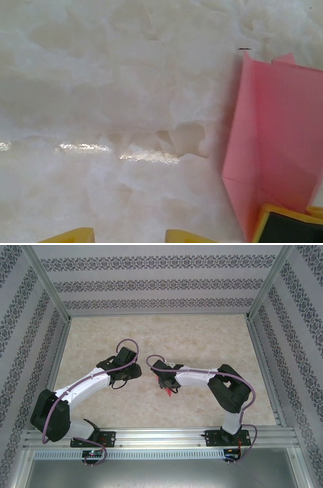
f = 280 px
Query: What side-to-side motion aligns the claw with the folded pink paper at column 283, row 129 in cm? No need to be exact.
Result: Right: 11 centimetres.
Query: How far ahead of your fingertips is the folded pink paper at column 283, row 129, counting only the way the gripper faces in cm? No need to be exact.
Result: Roughly 12 centimetres.
